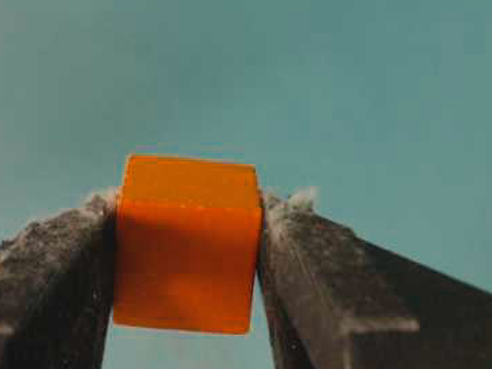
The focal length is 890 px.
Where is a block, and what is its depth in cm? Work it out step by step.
Pixel: (186, 243)
Opposite edges: (180, 329), (193, 159)
Span in pixels = √((193 - 180)² + (329 - 159)²) = 170 px
Actual span ≈ 2.9 cm
Distance from the camera = focal length × actual span / span in pixels = 890 × 2.9 / 170 = 15.2 cm
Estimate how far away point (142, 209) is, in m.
0.139
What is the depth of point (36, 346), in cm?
9.9
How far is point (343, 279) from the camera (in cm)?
10.7
